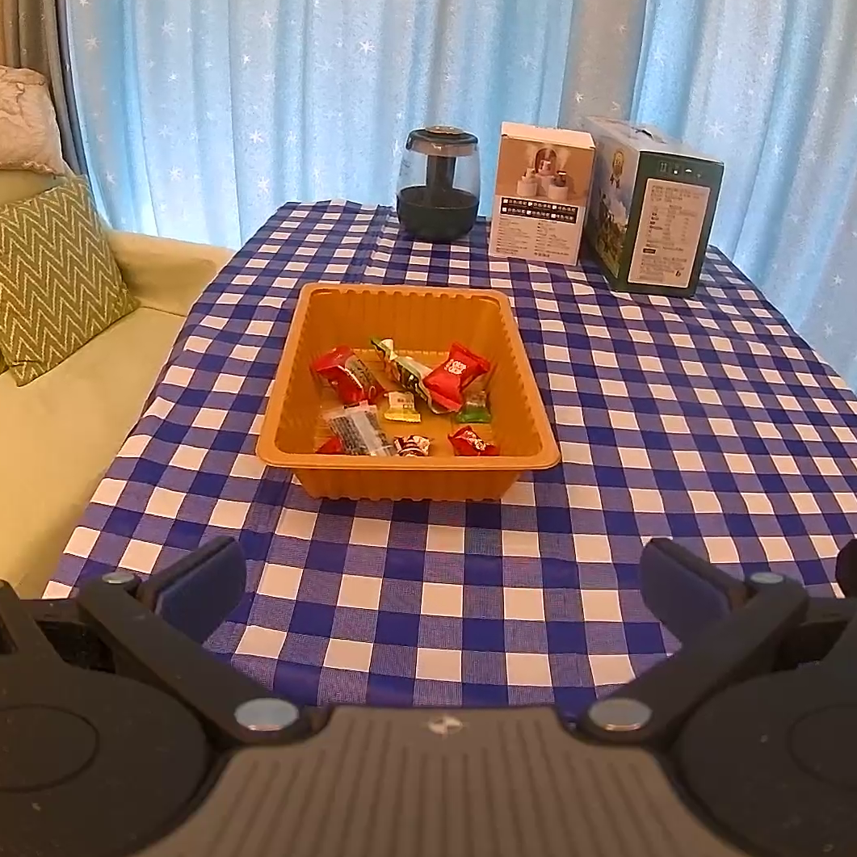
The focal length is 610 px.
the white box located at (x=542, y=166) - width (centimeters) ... 13.5
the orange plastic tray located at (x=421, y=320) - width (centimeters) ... 21.4
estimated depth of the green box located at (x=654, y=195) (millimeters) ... 724
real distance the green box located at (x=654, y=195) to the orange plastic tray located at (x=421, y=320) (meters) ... 0.362
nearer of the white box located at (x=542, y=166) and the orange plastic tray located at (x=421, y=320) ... orange plastic tray
